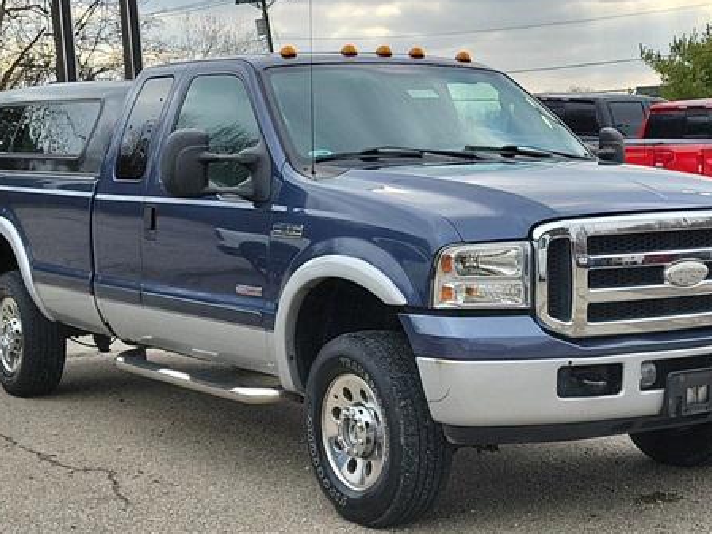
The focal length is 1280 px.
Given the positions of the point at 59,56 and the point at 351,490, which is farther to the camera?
the point at 59,56

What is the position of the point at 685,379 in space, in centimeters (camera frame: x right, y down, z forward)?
(129, 44, 497)

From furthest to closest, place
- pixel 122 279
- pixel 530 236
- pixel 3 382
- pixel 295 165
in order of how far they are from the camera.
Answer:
1. pixel 3 382
2. pixel 122 279
3. pixel 295 165
4. pixel 530 236

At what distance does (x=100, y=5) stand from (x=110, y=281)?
34052 mm

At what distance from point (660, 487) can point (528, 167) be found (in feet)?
5.16

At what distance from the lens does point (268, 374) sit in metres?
6.12

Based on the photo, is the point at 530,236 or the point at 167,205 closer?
the point at 530,236

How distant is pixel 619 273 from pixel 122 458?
9.74 feet

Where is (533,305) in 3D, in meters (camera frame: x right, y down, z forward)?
(0.67, 0.14, 4.85)

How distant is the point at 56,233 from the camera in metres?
7.82

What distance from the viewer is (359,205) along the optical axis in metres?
5.34

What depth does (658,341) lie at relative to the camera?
499 cm

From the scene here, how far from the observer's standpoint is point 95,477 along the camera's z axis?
6255 mm

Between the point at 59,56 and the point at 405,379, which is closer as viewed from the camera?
the point at 405,379

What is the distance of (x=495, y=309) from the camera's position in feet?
16.0

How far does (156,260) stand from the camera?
672 cm

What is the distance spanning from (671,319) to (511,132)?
1.78 metres

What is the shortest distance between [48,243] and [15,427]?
1.16 metres

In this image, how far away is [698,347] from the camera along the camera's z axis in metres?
5.06

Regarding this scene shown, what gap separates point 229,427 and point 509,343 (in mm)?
2954

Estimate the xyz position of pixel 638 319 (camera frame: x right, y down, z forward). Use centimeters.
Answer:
(110, 20, 498)

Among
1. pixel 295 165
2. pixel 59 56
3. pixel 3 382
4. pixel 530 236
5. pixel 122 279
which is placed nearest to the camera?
pixel 530 236

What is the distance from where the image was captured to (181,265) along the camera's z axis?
6.51m
